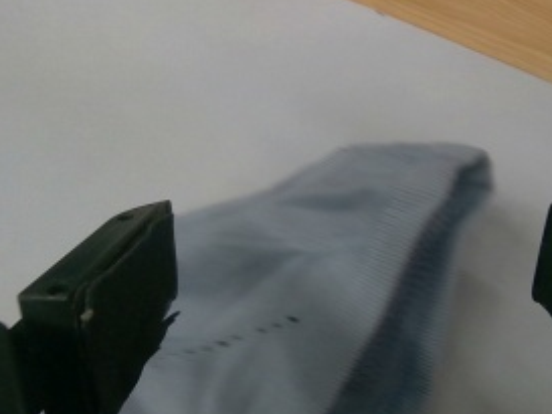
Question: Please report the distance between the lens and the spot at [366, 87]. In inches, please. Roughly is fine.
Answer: 9 inches

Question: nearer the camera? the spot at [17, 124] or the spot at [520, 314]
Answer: the spot at [520, 314]

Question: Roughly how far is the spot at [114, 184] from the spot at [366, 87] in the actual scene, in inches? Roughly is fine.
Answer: 5 inches

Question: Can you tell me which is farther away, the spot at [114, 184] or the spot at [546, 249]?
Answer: the spot at [114, 184]

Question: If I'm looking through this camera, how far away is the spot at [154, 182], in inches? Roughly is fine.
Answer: 9 inches

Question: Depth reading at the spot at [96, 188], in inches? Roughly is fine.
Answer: 9 inches

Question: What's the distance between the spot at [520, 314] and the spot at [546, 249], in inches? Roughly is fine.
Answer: 3 inches

